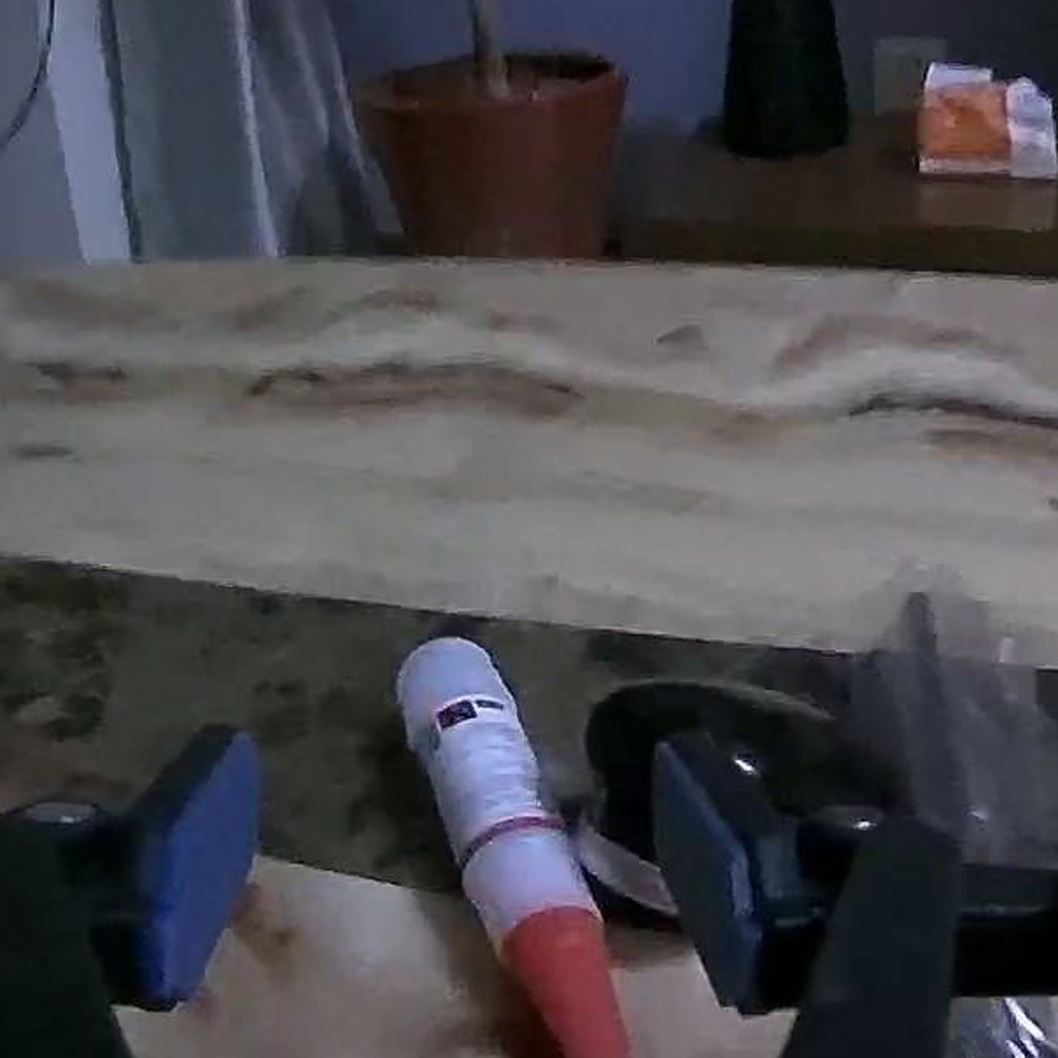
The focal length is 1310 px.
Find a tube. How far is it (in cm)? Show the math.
Position in the image: (508, 843)
Edge pixels: (466, 896), (575, 851)
Span in the image = √((575 - 466)² + (896 - 851)²) = 118 px
Physical span ≈ 2.3 cm
Depth = focal length × physical span / span in the image = 1310 × 2.3 / 118 = 25.5 cm
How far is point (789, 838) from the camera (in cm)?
9.8
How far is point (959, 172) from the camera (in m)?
1.119
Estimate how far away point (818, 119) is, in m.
1.218
